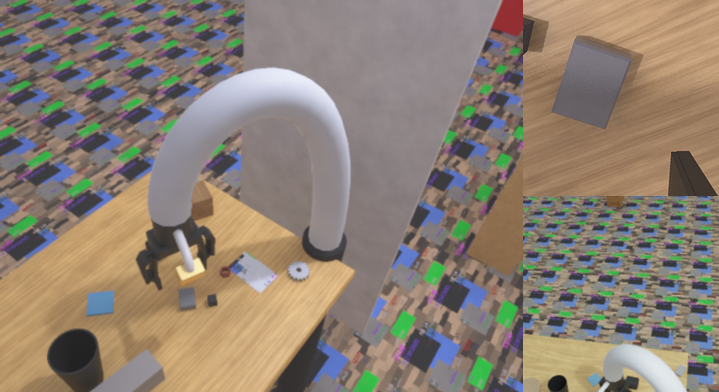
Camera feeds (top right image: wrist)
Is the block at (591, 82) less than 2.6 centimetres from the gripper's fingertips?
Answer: no
